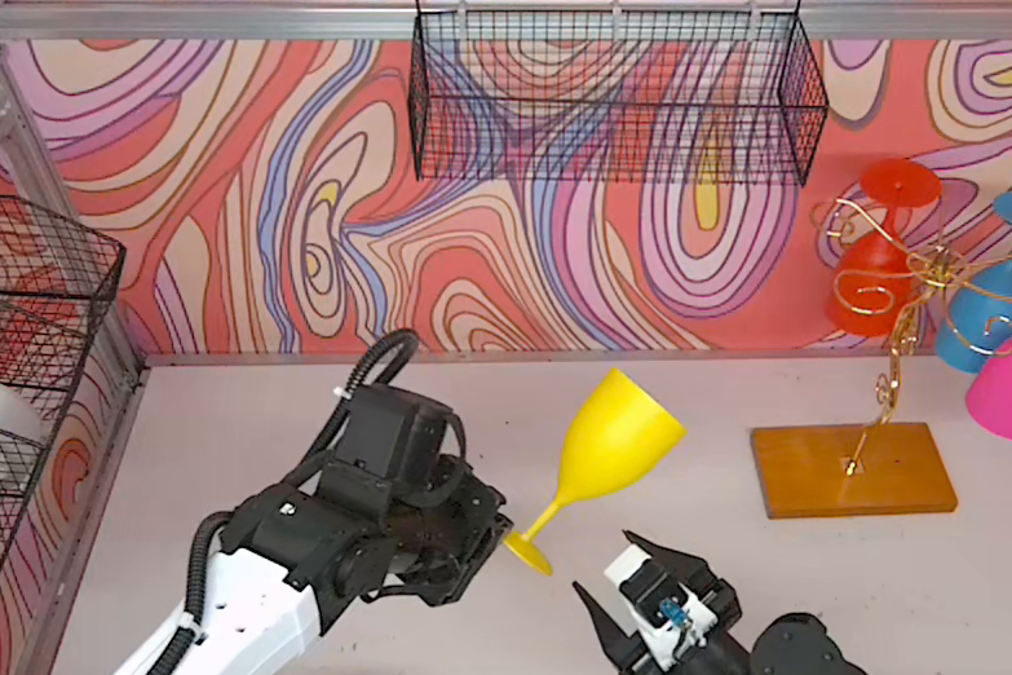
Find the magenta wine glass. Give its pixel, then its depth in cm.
(1003, 400), 93.5 cm
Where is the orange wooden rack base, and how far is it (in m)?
(861, 468), 1.103 m
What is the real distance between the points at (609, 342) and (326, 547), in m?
0.789
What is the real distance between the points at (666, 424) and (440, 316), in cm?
55.5
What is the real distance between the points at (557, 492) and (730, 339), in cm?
56.2
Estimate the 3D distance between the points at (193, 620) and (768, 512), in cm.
74.4
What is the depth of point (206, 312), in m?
1.219
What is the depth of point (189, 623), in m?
0.481
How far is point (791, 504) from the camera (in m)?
1.094
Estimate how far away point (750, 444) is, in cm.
115.0
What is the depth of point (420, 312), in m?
1.226
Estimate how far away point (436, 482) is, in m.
0.716
